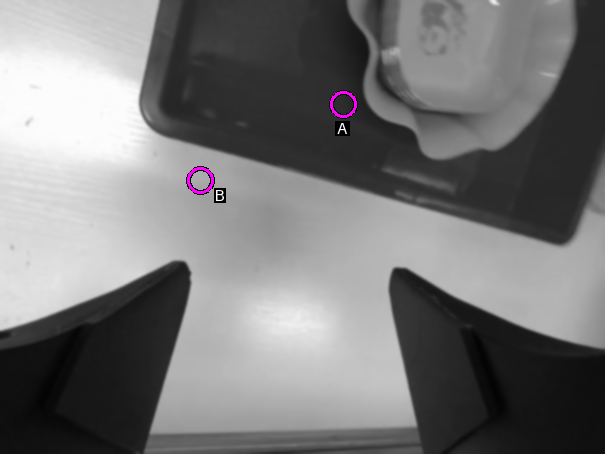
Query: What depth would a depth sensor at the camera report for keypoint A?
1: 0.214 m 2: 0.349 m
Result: 2
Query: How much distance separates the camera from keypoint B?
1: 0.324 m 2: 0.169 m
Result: 1
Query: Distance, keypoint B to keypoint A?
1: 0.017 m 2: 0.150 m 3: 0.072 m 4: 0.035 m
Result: 2
